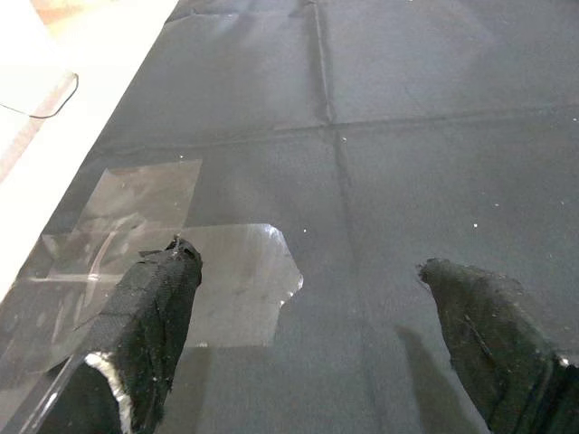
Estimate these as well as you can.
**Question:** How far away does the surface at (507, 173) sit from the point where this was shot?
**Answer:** around 19.8cm

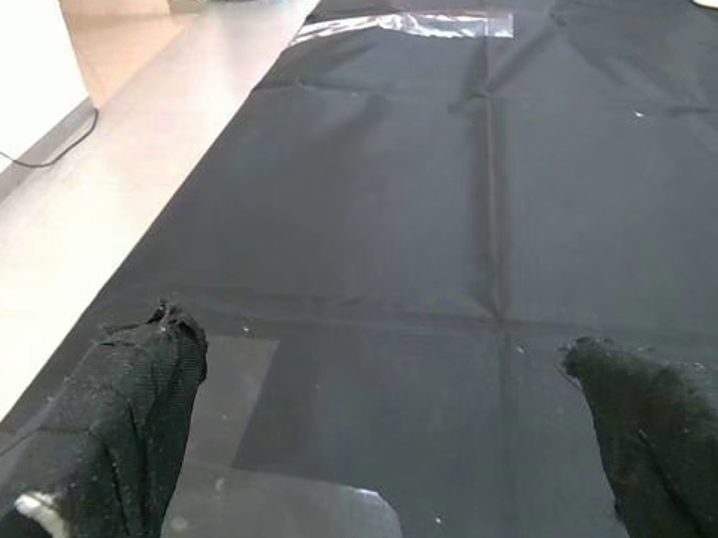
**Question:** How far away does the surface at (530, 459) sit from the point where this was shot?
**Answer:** around 19.5cm

